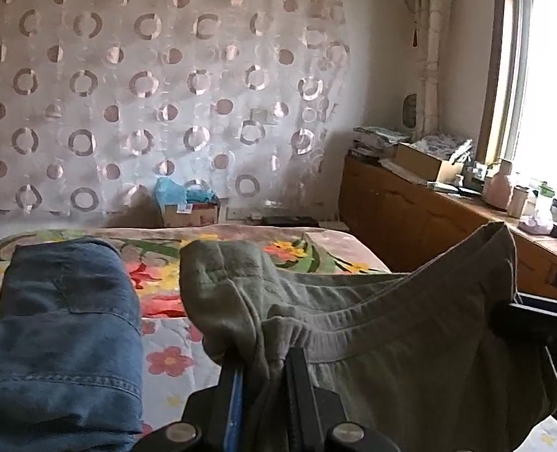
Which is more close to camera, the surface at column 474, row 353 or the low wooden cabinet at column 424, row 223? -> The surface at column 474, row 353.
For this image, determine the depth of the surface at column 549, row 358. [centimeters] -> Approximately 16 cm.
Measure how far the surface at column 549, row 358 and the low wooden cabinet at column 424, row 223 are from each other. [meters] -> Approximately 1.76 m.
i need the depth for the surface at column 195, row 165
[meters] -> Approximately 2.10 m.
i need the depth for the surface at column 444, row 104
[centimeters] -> Approximately 212 cm.
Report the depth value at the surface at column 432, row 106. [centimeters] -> Approximately 213 cm.
